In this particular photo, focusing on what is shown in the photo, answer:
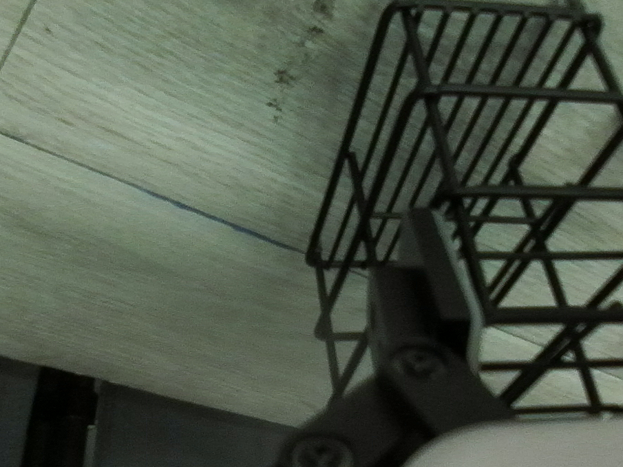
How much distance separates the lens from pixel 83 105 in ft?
0.76

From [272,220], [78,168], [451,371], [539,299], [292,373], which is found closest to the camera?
[451,371]

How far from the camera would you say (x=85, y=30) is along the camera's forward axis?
8.22 inches

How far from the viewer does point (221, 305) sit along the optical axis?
336 mm

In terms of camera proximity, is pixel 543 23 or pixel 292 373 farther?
pixel 292 373

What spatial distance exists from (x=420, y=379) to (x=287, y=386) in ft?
1.01

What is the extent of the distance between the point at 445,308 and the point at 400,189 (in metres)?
0.14

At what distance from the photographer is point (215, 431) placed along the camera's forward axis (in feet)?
1.62

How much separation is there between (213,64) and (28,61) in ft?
0.18

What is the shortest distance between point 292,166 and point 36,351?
18.9 cm

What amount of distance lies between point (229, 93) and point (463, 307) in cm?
13.2

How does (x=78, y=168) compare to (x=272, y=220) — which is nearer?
(x=78, y=168)

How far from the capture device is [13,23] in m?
0.21

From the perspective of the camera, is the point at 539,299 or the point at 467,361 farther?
the point at 539,299

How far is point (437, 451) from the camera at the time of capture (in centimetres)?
8.2

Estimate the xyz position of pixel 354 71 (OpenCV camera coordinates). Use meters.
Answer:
(0.013, -0.049, 0.224)

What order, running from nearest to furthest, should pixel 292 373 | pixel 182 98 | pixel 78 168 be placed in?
pixel 182 98
pixel 78 168
pixel 292 373

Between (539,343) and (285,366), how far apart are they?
12.9 cm

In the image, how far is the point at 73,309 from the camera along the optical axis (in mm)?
336

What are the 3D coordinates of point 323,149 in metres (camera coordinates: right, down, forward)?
(0.004, -0.028, 0.252)

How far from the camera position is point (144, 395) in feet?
1.60

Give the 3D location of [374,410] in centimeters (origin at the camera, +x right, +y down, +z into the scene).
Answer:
(0.9, 2.7, 11.2)

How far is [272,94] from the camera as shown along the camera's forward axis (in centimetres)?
23.1
